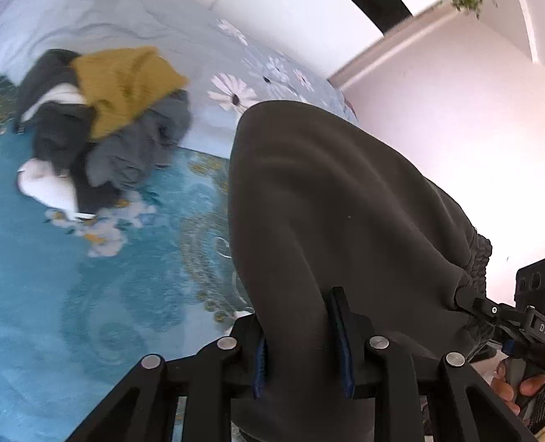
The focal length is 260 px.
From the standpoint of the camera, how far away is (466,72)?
1317 mm

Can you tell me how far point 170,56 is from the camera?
23.77 inches

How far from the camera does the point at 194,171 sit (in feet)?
1.843

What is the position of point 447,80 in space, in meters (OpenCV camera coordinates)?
(1.384, -1.161, 1.455)

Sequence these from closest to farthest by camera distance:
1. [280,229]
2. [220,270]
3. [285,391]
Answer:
1. [285,391]
2. [280,229]
3. [220,270]

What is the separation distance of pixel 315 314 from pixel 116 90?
1.406 ft

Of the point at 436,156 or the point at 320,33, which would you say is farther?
the point at 436,156

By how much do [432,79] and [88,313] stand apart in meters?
2.424

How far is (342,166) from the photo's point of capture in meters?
0.131

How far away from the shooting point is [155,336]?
14.61 inches

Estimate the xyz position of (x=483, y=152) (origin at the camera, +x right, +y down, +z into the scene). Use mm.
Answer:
(1559, -523, 1357)

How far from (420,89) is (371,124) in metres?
0.562

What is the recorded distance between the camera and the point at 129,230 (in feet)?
1.376

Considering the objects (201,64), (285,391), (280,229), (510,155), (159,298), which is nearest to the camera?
(285,391)

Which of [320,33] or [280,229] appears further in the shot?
[320,33]

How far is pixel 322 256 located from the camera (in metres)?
0.120

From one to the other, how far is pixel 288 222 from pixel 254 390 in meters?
0.072

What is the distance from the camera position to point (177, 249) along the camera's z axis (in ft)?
1.545

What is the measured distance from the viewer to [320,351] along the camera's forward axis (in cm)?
8.8

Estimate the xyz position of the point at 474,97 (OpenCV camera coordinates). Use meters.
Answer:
(1.535, -0.979, 1.318)

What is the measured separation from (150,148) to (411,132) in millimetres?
2000

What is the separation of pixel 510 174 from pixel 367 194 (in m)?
2.025
